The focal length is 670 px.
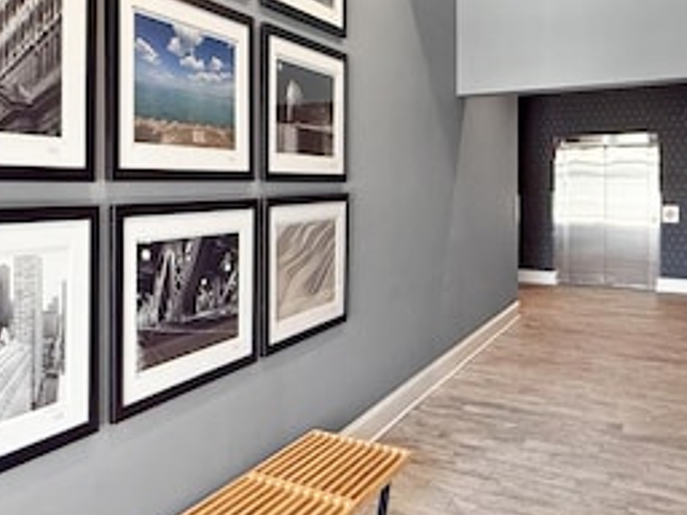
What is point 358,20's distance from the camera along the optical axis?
11.1 ft

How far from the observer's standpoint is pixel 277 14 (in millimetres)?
2633

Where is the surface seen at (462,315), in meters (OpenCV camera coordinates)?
(0.76, 0.38, 5.30)

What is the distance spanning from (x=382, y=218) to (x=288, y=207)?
1.10 meters

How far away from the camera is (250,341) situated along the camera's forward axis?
255 cm

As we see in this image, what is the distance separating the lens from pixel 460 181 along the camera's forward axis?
5.08m

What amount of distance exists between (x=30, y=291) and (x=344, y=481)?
1400 mm

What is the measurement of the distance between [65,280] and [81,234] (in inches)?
5.1

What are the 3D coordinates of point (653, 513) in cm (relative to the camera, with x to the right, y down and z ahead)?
(118, 101, 330)

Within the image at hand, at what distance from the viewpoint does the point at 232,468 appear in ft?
8.11

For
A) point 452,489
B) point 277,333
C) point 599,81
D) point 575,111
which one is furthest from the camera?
point 575,111

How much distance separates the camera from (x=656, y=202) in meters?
9.14

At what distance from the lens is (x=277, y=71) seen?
2.64 metres

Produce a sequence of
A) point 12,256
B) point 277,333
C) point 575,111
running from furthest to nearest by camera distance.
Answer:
point 575,111 → point 277,333 → point 12,256

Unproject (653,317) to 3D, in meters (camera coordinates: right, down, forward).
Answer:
(2.83, 0.51, 7.65)

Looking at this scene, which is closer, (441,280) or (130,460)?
(130,460)

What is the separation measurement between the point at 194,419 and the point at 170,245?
1.98 feet

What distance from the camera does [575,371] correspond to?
5.45 m

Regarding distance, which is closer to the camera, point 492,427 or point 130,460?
point 130,460

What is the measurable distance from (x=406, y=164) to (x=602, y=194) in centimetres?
583

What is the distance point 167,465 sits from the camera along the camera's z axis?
2115mm

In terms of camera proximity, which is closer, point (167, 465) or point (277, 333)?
point (167, 465)

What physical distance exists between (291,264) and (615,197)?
7.26 meters
